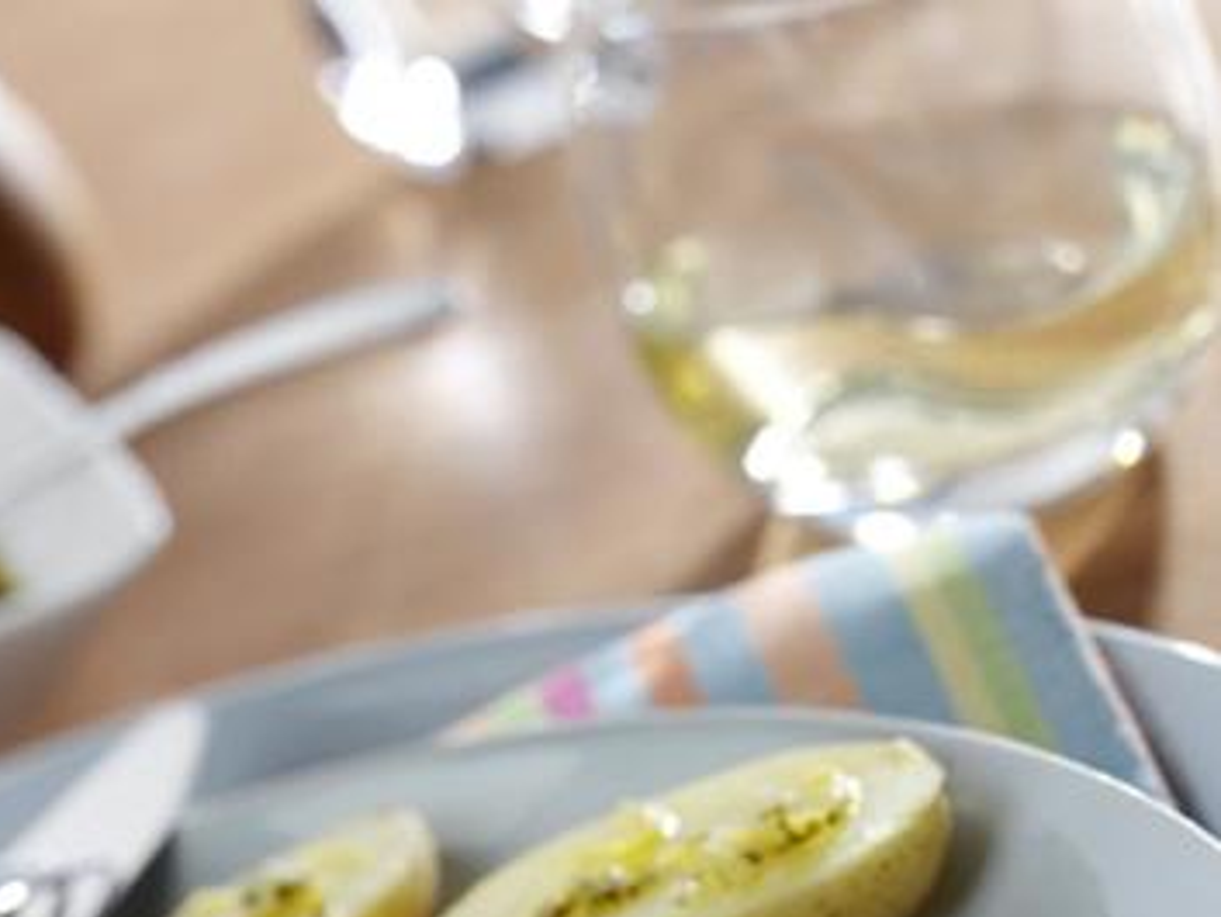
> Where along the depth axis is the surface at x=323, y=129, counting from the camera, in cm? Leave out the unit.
105.0
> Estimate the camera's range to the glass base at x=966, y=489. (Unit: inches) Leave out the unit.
30.6
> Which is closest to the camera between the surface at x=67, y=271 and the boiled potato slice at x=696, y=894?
boiled potato slice at x=696, y=894
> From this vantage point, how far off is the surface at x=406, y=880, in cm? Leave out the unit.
70.8
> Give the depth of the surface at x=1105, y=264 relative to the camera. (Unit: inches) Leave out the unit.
30.5
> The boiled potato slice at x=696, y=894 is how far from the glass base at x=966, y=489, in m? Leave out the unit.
0.133
